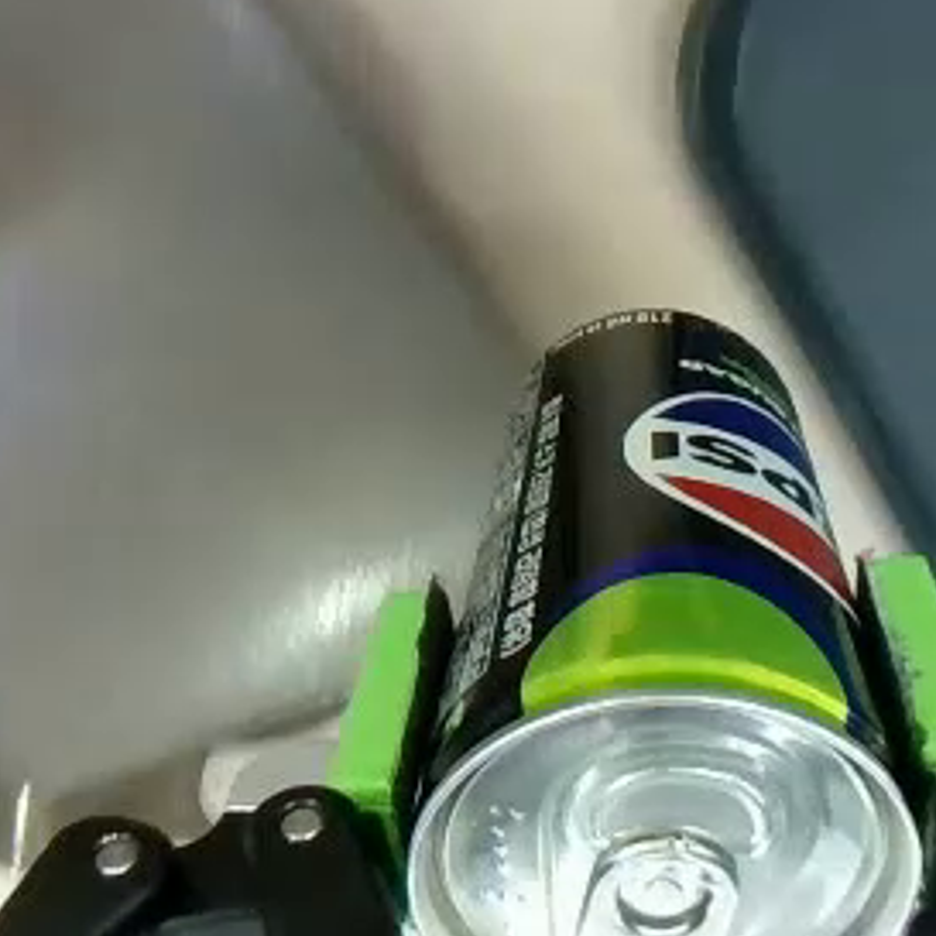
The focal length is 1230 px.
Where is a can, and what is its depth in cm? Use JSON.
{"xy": [663, 852], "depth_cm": 10.1}
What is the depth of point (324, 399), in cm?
31.0
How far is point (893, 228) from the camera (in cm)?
28.9
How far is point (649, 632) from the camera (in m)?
0.107
